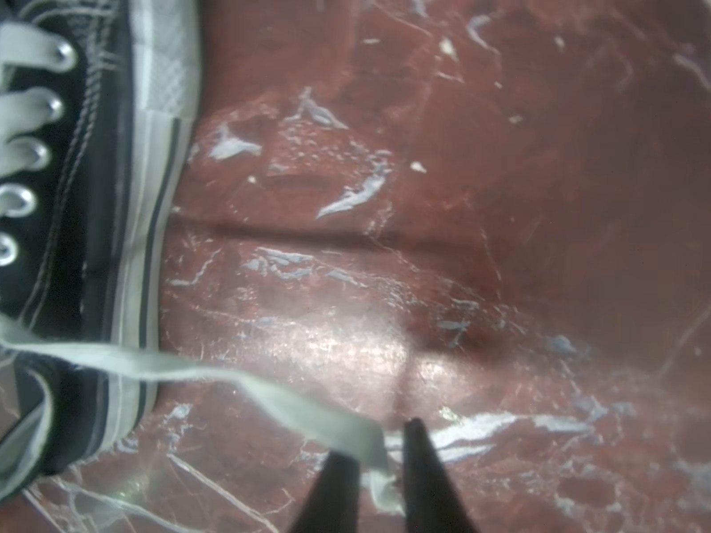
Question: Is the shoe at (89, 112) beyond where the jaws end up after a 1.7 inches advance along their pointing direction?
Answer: Yes.

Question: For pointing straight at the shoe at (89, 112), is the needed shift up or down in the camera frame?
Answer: Up.

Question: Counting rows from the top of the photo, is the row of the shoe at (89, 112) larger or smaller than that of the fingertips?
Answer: Smaller.

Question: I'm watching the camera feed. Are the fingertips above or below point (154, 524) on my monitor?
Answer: Above.

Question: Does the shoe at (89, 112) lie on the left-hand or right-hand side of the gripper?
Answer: Left.

